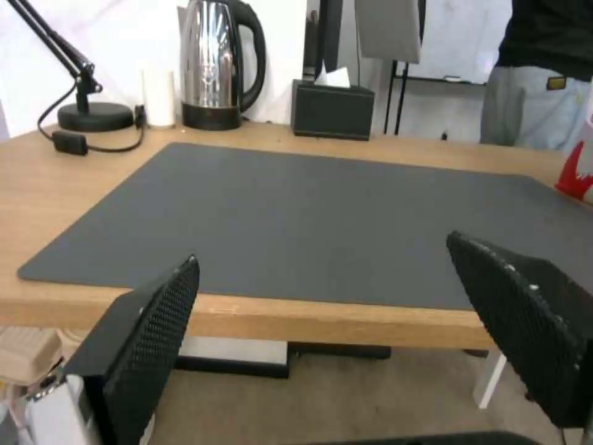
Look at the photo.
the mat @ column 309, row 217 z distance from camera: 403 mm
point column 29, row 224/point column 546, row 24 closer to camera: point column 29, row 224
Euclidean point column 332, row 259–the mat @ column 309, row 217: 85 mm
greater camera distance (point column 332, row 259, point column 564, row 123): point column 564, row 123
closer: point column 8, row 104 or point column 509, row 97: point column 8, row 104
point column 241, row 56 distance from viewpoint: 747 mm
